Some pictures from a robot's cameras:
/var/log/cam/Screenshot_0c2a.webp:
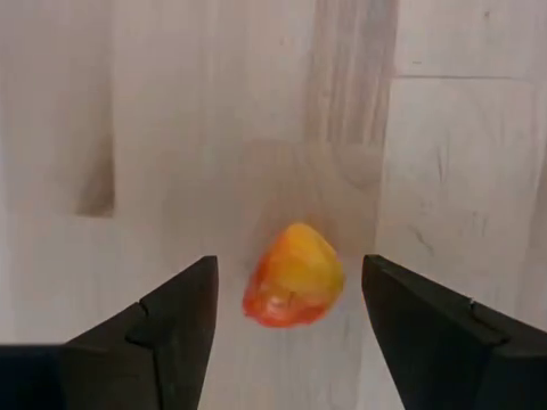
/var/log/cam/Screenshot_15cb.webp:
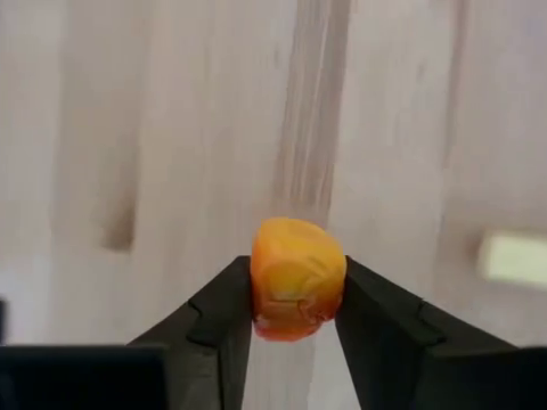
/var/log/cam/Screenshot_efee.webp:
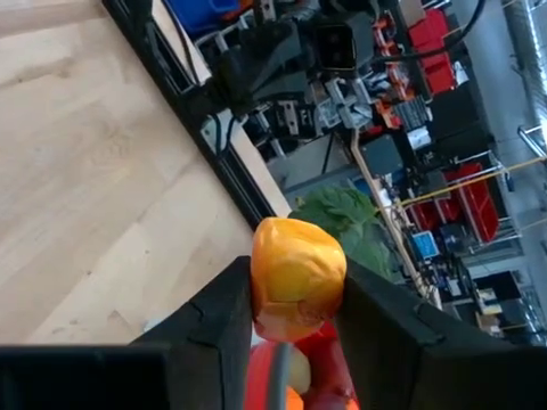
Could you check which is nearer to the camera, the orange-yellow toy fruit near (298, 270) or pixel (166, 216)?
orange-yellow toy fruit near (298, 270)
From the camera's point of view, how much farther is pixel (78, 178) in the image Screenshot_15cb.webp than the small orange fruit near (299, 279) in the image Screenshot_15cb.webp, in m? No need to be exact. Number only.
0.08
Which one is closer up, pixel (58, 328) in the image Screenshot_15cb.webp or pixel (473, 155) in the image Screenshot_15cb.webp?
pixel (473, 155) in the image Screenshot_15cb.webp
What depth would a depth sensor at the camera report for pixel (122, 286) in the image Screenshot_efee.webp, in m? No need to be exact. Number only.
0.40
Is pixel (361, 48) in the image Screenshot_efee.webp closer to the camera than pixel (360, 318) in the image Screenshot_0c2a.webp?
no
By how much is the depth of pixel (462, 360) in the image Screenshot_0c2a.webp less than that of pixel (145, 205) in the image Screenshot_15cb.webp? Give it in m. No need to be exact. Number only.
0.10
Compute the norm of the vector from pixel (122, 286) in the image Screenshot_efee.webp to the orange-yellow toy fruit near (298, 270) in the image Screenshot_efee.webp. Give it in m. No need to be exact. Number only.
0.36
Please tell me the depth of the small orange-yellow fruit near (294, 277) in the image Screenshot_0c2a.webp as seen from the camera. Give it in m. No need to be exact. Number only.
0.11
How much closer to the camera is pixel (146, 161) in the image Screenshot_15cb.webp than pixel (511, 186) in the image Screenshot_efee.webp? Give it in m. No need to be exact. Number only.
5.14
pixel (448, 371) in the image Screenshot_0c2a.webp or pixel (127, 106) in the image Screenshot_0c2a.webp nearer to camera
pixel (448, 371) in the image Screenshot_0c2a.webp
